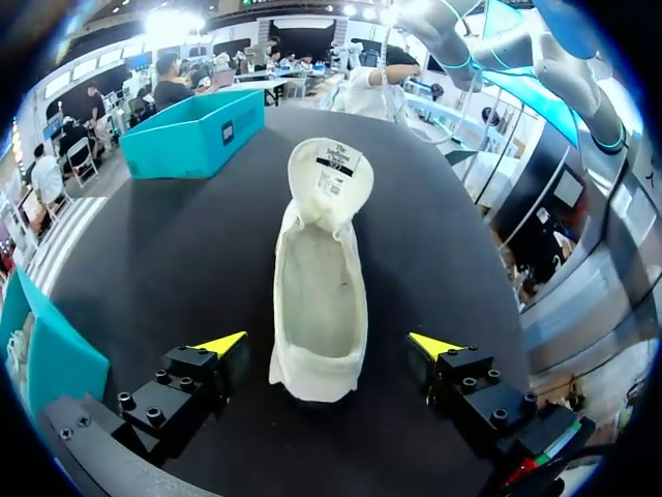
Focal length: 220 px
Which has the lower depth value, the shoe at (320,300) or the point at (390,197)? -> The shoe at (320,300) is in front.
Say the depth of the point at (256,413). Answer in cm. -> It's roughly 17.4 centimetres from the lens.
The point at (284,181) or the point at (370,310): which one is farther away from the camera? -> That would be the point at (284,181).
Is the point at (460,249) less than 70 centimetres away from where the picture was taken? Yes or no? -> Yes.
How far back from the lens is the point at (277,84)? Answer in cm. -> The camera is 163.0 centimetres from the point at (277,84).
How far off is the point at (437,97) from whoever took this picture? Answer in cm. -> 364.7 centimetres.
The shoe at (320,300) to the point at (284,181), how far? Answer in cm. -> Roughly 29.8 centimetres in a straight line.
